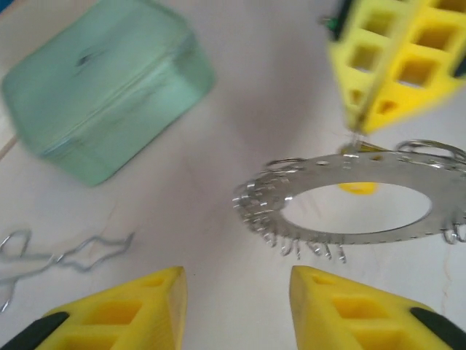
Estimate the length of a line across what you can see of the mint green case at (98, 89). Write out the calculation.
Physical size ≈ 24.2 cm
Edges: (30, 149), (182, 18)
Apparent size = √((182 - 30)² + (149 - 18)²) = 201 px
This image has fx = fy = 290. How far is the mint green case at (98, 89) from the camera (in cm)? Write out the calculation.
Depth = focal length × physical size / apparent size = 290 × 24.2 / 201 = 34.9 cm
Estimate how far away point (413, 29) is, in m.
0.094
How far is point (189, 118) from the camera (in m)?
0.401
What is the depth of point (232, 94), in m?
0.399
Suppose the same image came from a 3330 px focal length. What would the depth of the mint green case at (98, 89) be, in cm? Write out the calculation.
Depth = focal length × physical size / apparent size = 3330 × 24.2 / 201 = 400.9 cm
